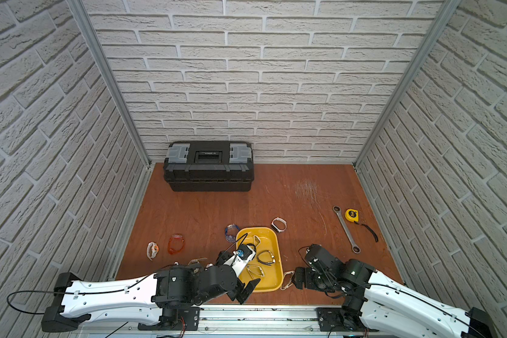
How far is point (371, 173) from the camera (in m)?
1.167
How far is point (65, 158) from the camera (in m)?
0.681
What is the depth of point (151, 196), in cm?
109.4
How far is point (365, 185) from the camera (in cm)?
120.4
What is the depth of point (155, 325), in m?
0.634
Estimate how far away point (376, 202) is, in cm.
111.8
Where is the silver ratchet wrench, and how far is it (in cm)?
(337, 209), 104.0 cm
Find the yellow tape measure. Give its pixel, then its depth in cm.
(352, 215), 99.5 cm
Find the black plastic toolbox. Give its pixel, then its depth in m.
(190, 166), 0.978 m
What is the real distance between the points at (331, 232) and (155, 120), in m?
0.971
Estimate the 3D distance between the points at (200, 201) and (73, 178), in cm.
50.3
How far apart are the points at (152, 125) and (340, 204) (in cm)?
99.7
